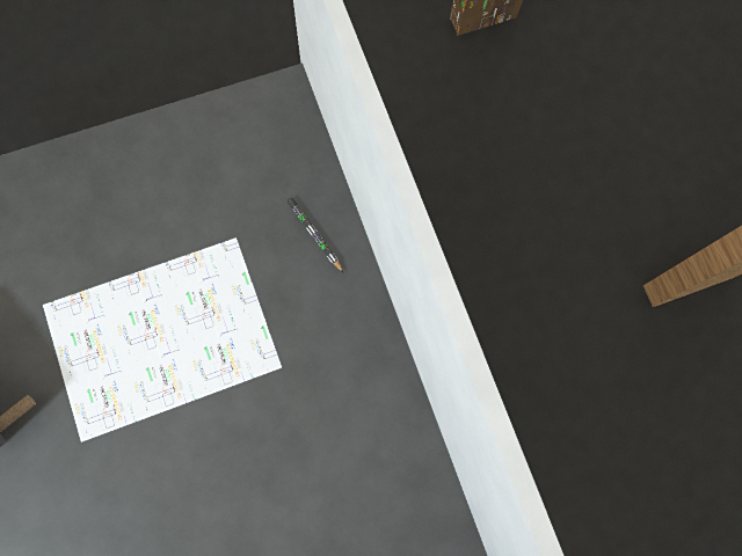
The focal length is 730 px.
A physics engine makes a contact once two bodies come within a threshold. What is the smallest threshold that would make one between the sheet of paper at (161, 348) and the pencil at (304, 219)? 95 millimeters
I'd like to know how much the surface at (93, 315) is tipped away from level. 0 degrees
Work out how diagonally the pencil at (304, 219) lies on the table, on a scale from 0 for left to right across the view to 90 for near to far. 54 degrees
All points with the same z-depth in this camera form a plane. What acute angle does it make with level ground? 14 degrees
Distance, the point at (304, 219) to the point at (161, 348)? 282 millimeters
